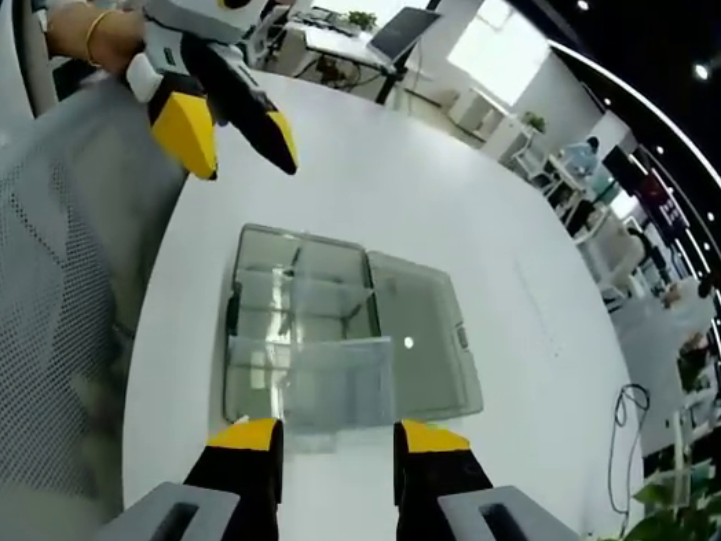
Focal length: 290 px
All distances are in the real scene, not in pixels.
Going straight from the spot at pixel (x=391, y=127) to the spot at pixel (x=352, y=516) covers 73.1cm.
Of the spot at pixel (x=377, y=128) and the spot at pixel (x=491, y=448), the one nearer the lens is the spot at pixel (x=491, y=448).
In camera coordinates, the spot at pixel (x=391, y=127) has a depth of 65.1cm.
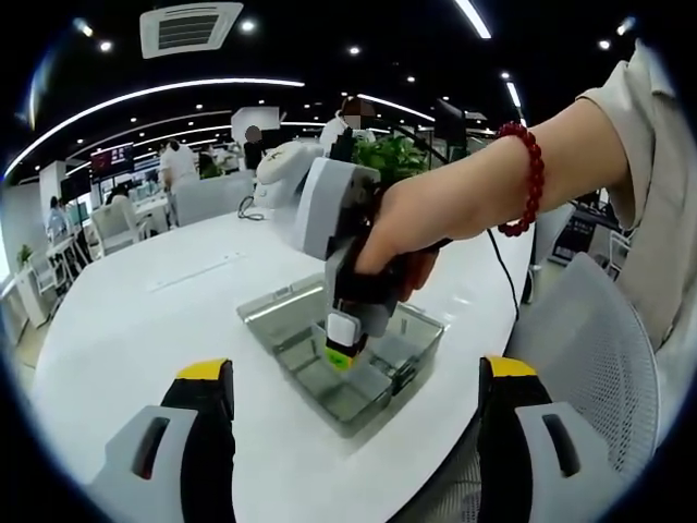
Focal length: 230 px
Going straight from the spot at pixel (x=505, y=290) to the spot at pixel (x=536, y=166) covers 36.6cm.
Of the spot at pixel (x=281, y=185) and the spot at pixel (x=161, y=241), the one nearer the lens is the spot at pixel (x=281, y=185).
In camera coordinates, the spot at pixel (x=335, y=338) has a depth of 15.8cm.
